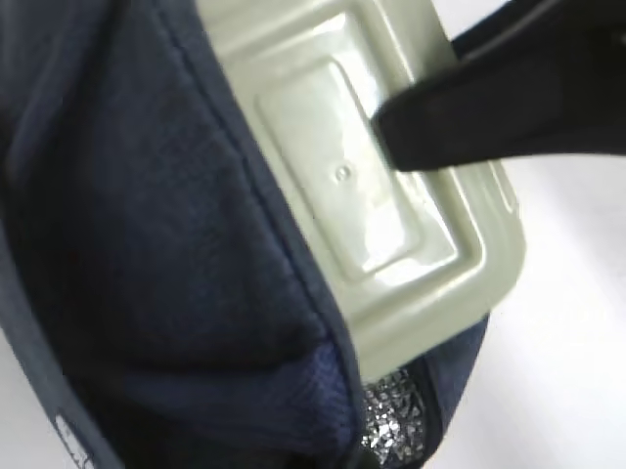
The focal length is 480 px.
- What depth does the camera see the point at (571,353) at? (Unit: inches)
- 14 inches
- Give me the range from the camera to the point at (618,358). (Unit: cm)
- 38 centimetres
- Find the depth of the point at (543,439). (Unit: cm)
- 34 centimetres
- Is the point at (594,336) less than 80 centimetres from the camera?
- yes
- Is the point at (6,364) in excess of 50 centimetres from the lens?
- no
